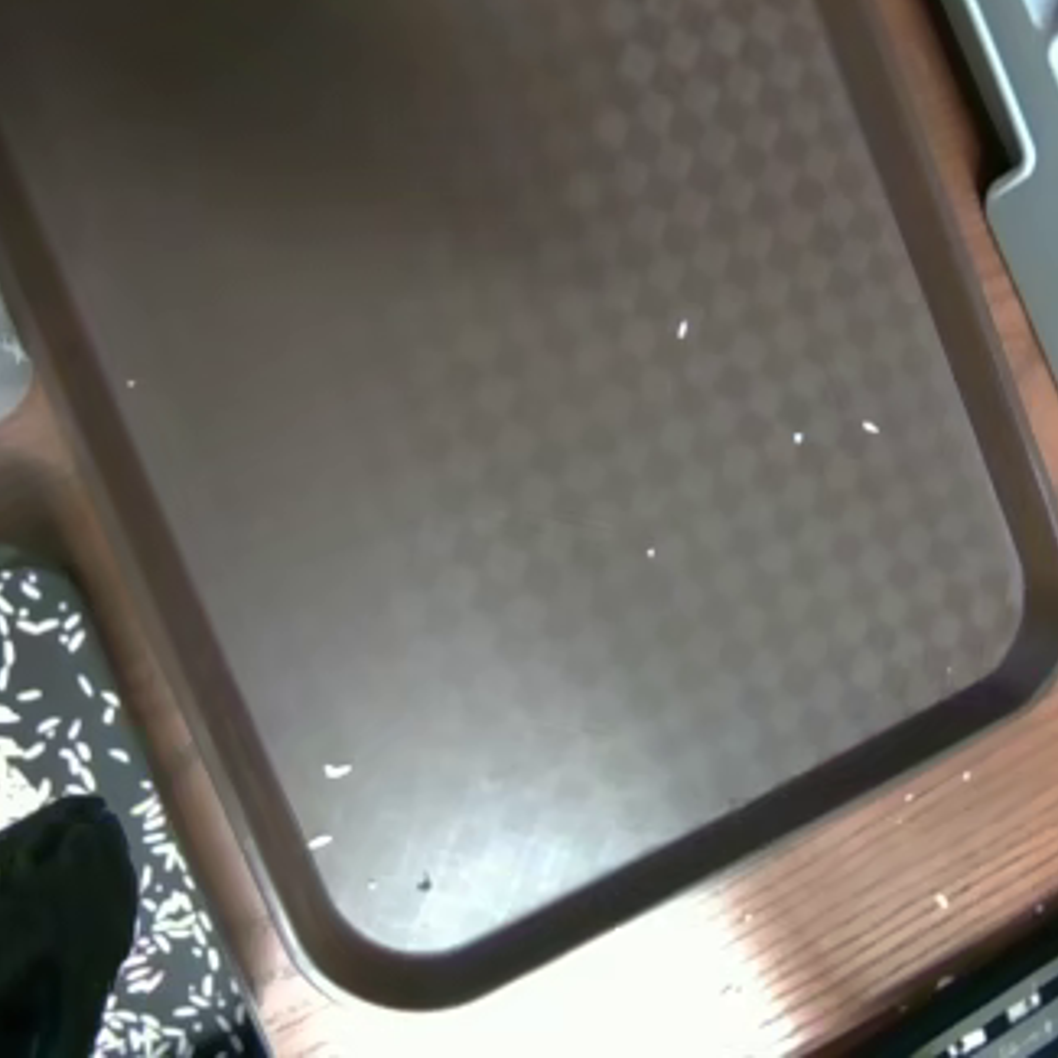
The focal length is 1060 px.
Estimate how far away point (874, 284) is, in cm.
38.8
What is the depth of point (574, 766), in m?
0.352
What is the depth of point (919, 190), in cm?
38.4
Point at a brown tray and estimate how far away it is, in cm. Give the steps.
Location: (444, 174)
Edges: (99, 474), (910, 127)
Size in the image = sqrt((910 - 99)^2 + (474 - 127)^2) = 882 px
Real size: about 29.8 cm
Distance = focal length * real size / size in the image = 1060 * 29.8 / 882 = 35.8 cm
